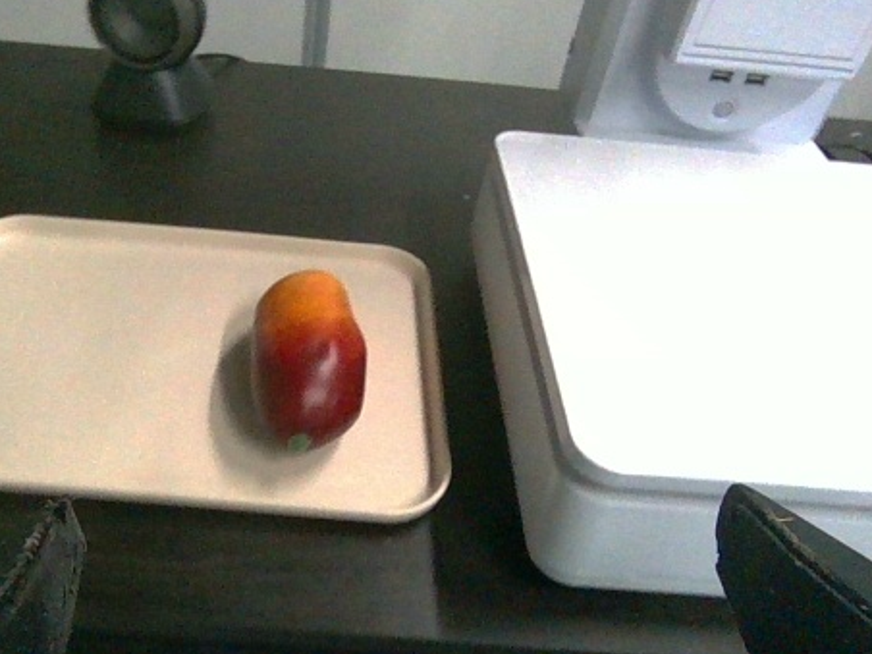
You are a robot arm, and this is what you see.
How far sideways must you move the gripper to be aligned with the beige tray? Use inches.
Roughly 6.6 inches left.
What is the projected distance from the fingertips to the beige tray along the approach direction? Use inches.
Roughly 11.7 inches ahead of the tips.
